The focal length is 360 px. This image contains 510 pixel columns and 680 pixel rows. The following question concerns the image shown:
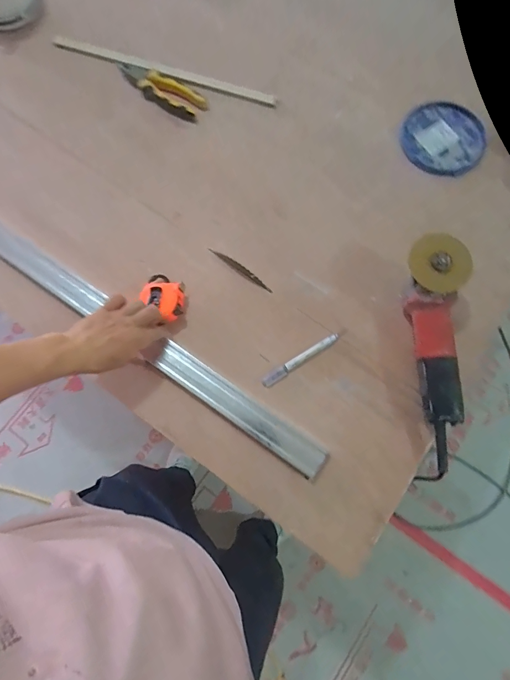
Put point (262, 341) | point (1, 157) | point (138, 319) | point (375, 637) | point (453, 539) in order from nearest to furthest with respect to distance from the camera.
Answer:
point (138, 319) < point (262, 341) < point (1, 157) < point (375, 637) < point (453, 539)

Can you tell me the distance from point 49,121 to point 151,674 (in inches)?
34.49

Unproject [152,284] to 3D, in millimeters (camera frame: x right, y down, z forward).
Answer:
(-165, -88, 582)

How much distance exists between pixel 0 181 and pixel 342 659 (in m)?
1.552

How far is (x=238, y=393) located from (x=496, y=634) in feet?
3.561

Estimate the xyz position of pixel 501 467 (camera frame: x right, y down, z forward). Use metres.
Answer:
(0.827, 0.427, 1.211)

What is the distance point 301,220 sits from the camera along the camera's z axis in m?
0.696

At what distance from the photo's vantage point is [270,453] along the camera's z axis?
55.5 cm

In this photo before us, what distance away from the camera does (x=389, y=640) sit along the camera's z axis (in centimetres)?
111.7

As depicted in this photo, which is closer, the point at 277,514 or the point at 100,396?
the point at 277,514

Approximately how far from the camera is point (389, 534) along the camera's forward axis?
1141mm

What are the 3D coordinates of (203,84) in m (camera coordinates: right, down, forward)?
(-0.103, -0.507, 0.717)

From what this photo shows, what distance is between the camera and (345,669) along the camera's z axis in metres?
1.085

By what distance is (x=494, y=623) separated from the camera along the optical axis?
100.7 cm

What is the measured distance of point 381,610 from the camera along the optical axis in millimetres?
1114

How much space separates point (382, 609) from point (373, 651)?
5.07 inches

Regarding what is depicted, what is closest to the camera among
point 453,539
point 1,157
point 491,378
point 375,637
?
point 1,157

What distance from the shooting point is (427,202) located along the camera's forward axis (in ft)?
2.134

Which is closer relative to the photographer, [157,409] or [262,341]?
[157,409]

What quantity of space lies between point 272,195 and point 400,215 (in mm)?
231

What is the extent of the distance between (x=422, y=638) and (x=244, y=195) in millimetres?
1346

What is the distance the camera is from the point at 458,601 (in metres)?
1.085

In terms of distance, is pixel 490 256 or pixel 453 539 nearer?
pixel 490 256
